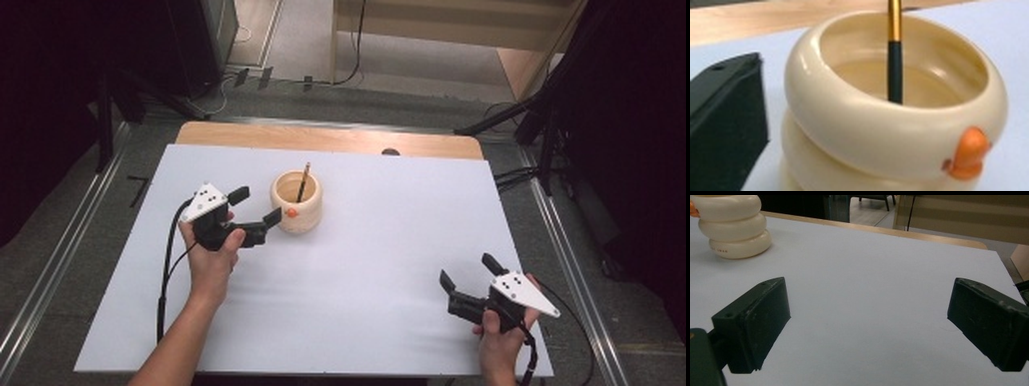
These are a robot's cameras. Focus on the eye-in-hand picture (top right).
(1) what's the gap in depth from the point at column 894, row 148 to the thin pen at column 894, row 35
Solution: The thin pen at column 894, row 35 sits deeper in the scene than the point at column 894, row 148, by 4.7 cm.
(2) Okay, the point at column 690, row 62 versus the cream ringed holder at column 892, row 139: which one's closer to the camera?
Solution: In the depth comparison of the point at column 690, row 62 and the cream ringed holder at column 892, row 139, the closer one is the cream ringed holder at column 892, row 139.
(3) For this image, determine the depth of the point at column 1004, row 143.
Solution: The point at column 1004, row 143 has a depth from the camera of 28.3 cm.
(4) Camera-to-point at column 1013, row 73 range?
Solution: The camera sees the point at column 1013, row 73 at a depth of 36.4 cm.
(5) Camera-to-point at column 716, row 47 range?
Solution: The depth of the point at column 716, row 47 is 32.1 cm.
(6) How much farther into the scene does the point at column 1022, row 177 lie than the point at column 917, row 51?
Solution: Relative to the camera, the point at column 1022, row 177 is deeper than the point at column 917, row 51 by 4.5 cm.
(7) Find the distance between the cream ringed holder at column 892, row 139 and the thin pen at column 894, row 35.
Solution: The vector from the cream ringed holder at column 892, row 139 to the thin pen at column 894, row 35 has a length of 6.7 cm.
